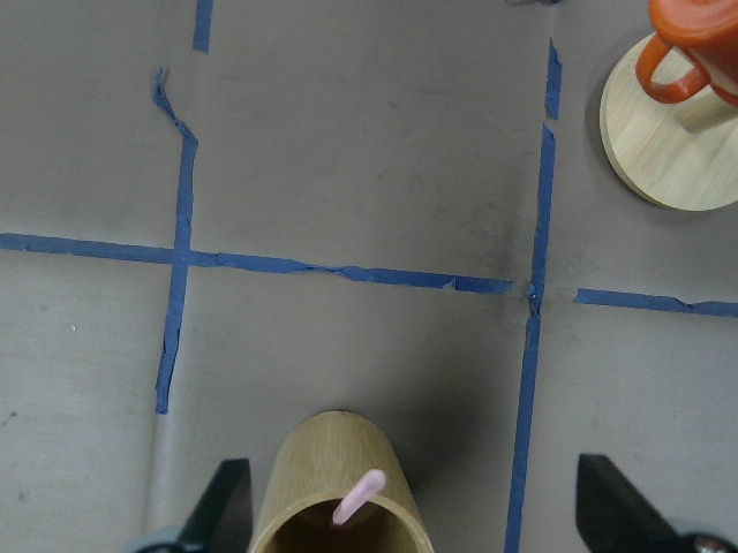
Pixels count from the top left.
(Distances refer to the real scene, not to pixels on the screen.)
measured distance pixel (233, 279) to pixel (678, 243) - 30 centimeters
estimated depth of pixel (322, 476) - 24 centimeters
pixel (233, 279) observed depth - 35 centimeters
